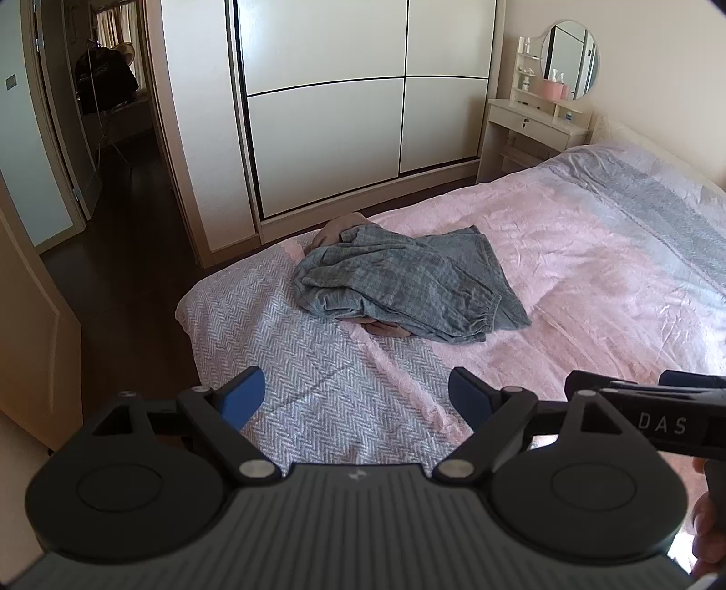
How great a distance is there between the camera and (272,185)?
148.4 centimetres

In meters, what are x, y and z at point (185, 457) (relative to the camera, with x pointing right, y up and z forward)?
(-0.038, -0.035, 0.060)

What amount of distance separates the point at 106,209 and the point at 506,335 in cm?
273.4

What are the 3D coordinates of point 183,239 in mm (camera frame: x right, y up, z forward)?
(-1010, 313, 1717)

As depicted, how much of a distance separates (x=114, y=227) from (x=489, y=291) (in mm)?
2301

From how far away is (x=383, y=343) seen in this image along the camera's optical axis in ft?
1.871

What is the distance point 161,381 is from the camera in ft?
3.624

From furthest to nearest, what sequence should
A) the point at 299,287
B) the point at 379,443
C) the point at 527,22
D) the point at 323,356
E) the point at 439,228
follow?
the point at 527,22
the point at 439,228
the point at 299,287
the point at 323,356
the point at 379,443

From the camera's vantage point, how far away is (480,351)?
570mm

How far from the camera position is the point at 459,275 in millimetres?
678

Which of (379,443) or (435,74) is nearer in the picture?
(379,443)

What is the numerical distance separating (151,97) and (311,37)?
700 mm

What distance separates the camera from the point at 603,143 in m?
1.236

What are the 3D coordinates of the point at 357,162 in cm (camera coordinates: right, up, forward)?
(-2.9, 68.0, 166.2)

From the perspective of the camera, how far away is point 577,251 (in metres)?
0.789

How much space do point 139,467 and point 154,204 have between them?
249.4 cm

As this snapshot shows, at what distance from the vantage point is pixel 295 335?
559mm

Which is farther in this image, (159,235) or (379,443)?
(159,235)

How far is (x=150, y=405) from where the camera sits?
0.084 m

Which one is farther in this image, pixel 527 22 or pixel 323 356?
pixel 527 22

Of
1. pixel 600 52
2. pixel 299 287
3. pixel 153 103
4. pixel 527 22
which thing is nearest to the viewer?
pixel 299 287

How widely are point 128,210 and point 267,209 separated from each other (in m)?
1.308

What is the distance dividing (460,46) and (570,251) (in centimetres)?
150.3
